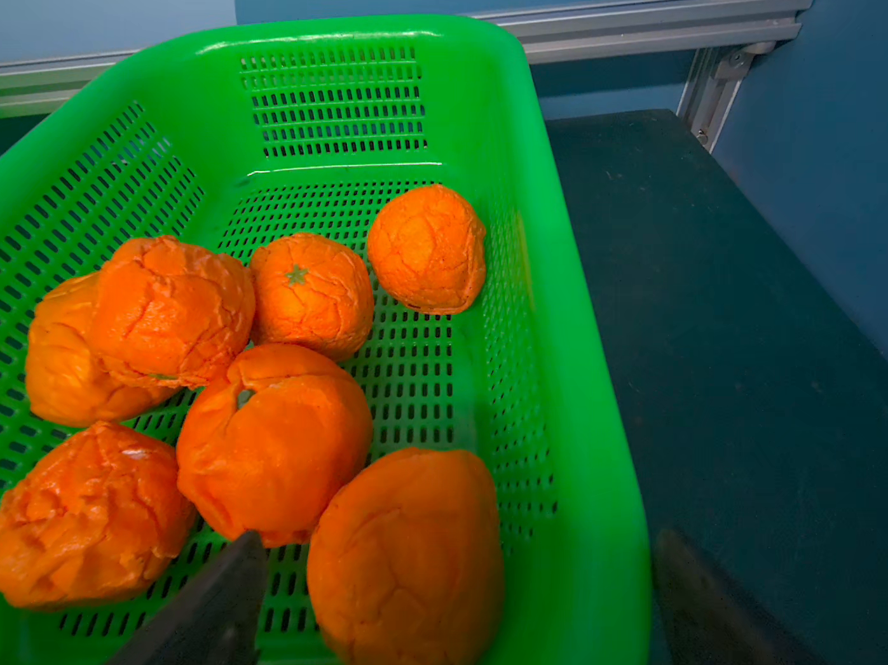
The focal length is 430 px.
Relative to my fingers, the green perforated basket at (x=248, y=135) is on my left.
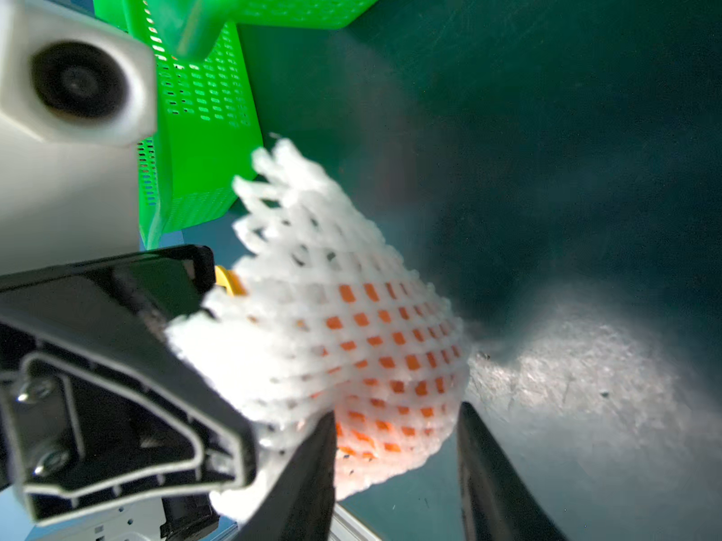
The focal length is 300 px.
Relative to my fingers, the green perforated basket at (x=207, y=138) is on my left.
